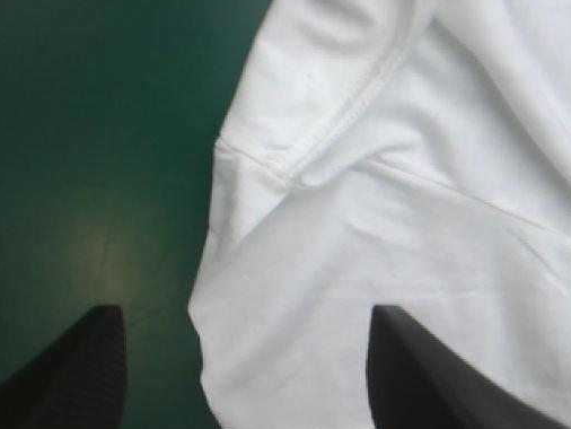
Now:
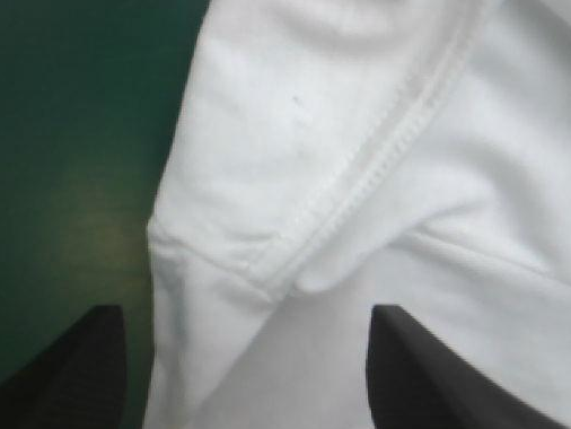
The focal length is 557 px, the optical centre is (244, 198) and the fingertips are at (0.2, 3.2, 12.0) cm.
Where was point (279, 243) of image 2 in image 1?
[293, 151]
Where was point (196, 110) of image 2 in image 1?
[251, 77]
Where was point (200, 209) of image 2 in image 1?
[249, 131]
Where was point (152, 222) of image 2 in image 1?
[219, 140]
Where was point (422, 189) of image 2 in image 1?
[377, 132]
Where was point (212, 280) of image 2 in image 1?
[253, 170]
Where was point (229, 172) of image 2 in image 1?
[268, 112]
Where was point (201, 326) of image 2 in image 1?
[245, 195]
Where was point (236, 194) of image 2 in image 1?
[271, 124]
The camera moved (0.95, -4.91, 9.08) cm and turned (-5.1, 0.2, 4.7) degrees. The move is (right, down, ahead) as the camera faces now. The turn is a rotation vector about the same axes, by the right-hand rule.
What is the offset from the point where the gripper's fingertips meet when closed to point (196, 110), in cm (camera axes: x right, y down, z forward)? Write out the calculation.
Match in image 1: (251, 77)
Lens distortion: small
With the camera's turn undone = (251, 77) rotated by (5.1, -0.2, -4.7) degrees = (237, 24)
Shift in y = 24 − 110 = -86 px
Pixels from centre = 24 − 198 = -174 px
Depth = (focal length × move down − pixels from centre × move ahead) / shift = (557 × (-4.91) − (-174) × 9.08) / (-86) = (-2734.87 − (-1579.92)) / (-86) = -1154.95 / (-86) = 13.4 cm
Right of the camera = (x − centre x) × depth / focal length = (196 − 244) × 13.4 / 557 = -1.2 cm
Down from the camera = (y − centre y) × depth / focal length = (110 − 198) × 13.4 / 557 = -2.1 cm
Offset = (right, down, depth) − fingertips = (-1.2, -2.1, 13.4) − (0.2, 3.2, 12.0) = (-1.4, -5.3, 1.4) cm
Is that point where the fingertips would close? no
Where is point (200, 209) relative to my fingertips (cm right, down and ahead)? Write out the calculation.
Match in image 1: (249, 131)
Lens distortion: small
With the camera's turn undone = (249, 131) rotated by (5.1, -0.2, -4.7) degrees = (239, 80)
Shift in y = 80 − 209 = -129 px
Pixels from centre = 80 − 198 = -118 px
Depth = (focal length × move down − pixels from centre × move ahead) / shift = (557 × (-4.91) − (-118) × 9.08) / (-129) = (-2734.87 − (-1071.44)) / (-129) = -1663.43 / (-129) = 12.9 cm
Right of the camera = (x − centre x) × depth / focal length = (200 − 244) × 12.9 / 557 = -1.0 cm
Down from the camera = (y − centre y) × depth / focal length = (209 − 198) × 12.9 / 557 = 0.3 cm
Offset = (right, down, depth) − fingertips = (-1.0, 0.3, 12.9) − (0.2, 3.2, 12.0) = (-1.2, -2.9, 0.9) cm
Is that point where the fingertips would close? no
